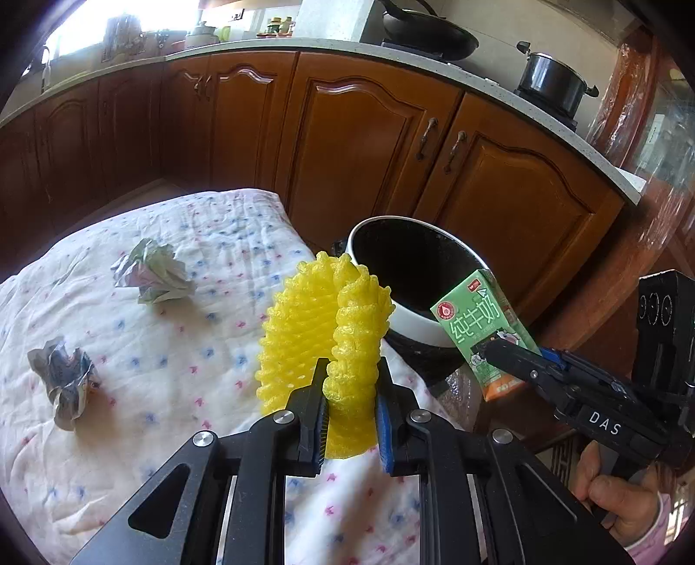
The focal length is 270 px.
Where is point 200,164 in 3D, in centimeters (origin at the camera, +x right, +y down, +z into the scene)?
(-68.4, -58.9, 98.9)

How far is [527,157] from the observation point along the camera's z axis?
471 mm

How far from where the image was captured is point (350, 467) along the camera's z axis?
0.516ft

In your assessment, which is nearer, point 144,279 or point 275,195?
point 144,279

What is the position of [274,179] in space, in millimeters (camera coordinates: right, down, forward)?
(-265, -398, 848)

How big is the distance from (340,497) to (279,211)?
373mm

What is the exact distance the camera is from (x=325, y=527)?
0.12 meters

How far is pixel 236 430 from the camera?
0.17 m

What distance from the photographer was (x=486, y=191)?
578 millimetres

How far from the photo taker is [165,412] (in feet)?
0.51

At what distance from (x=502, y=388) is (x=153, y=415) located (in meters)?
0.25

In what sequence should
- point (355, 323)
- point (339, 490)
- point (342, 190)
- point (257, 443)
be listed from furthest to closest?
point (342, 190) > point (339, 490) > point (355, 323) > point (257, 443)

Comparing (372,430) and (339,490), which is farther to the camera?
(339,490)

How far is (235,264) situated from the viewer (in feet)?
0.91

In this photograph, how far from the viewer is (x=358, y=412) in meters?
0.09

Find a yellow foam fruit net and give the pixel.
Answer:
[322,330]

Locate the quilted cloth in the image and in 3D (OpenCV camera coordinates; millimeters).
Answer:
(183,348), at (-144, 45, 197)

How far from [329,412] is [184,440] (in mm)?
139

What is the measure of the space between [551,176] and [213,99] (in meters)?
1.16
